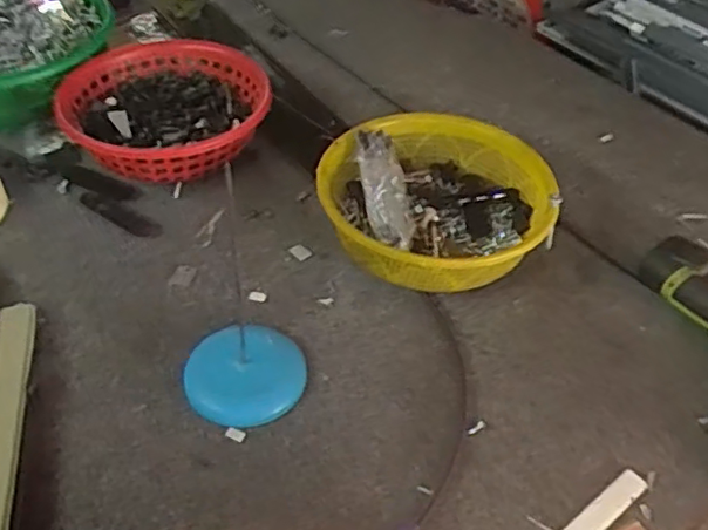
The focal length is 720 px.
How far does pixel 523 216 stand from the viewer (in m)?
0.633

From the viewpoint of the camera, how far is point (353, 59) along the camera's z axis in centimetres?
83.6

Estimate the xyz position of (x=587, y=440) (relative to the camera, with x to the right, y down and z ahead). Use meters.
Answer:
(0.164, 0.123, 0.508)

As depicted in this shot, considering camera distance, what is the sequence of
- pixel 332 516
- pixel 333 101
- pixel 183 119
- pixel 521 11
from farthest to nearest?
pixel 521 11 → pixel 333 101 → pixel 183 119 → pixel 332 516

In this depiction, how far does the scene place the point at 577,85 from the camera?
2.787 feet

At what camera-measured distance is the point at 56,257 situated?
0.590 metres

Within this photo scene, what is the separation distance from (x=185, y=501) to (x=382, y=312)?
0.209 metres

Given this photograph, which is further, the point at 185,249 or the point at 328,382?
the point at 185,249

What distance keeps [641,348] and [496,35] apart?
52.5cm

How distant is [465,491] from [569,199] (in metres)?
0.334

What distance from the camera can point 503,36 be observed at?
36.62 inches

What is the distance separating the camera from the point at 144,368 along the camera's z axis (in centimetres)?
51.8

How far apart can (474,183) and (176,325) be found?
0.293 metres

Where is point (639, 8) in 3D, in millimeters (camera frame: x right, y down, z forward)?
(624, -560, 1583)

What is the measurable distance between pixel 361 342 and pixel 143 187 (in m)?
0.252

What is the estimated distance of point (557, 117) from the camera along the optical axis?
828 mm

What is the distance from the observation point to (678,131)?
2.574 feet

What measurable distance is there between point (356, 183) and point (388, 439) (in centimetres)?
24.7

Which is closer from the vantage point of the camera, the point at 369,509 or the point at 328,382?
the point at 369,509

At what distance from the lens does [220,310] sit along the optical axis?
56.2cm

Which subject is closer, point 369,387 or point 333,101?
point 369,387

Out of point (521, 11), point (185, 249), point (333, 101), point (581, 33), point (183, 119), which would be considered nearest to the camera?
point (185, 249)

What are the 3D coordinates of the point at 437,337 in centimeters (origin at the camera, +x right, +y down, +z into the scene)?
(6.5, 5.6, 56.4)
